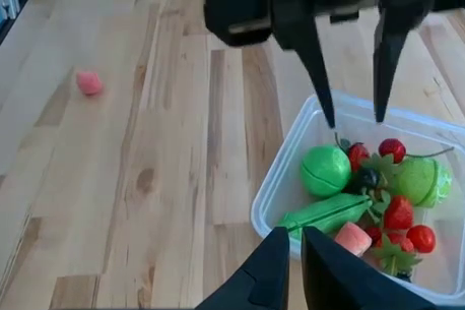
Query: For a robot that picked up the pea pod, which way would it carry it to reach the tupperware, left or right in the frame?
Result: right
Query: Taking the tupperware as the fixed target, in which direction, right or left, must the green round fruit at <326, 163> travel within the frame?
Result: right
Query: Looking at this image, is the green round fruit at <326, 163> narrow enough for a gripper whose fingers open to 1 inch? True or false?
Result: false
